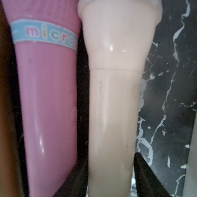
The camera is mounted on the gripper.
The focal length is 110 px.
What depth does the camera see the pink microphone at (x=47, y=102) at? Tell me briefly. Depth: 0.067 m.
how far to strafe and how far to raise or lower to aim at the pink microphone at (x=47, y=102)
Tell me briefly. Roughly 0.040 m to the left and 0.055 m up.
